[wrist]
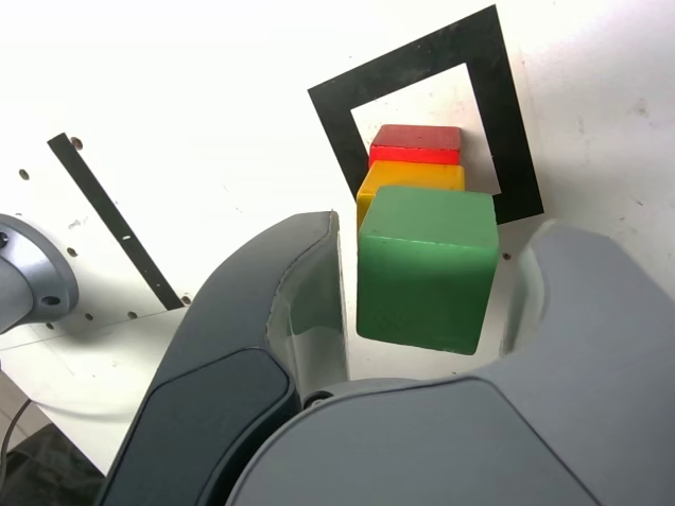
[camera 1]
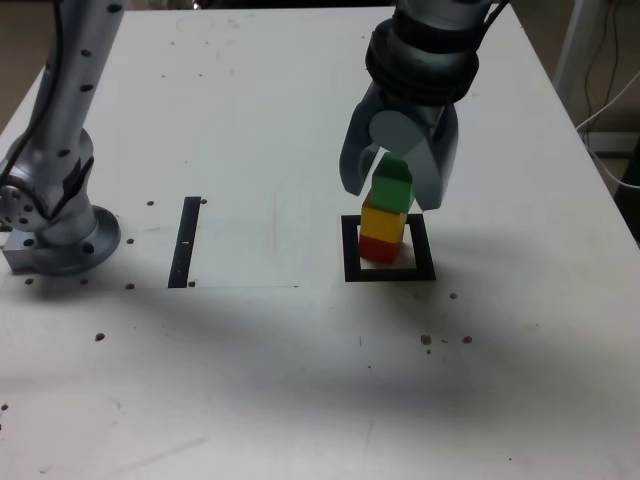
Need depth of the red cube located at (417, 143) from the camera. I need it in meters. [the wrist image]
approximately 0.191 meters
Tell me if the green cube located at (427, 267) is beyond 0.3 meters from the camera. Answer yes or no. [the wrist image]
no
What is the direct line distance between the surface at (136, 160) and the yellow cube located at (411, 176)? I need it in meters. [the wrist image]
approximately 0.196 meters
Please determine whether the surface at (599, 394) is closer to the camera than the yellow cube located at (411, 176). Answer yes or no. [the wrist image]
yes
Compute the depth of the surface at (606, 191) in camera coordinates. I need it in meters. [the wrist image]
approximately 0.211 meters
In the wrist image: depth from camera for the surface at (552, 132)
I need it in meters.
approximately 0.204 meters
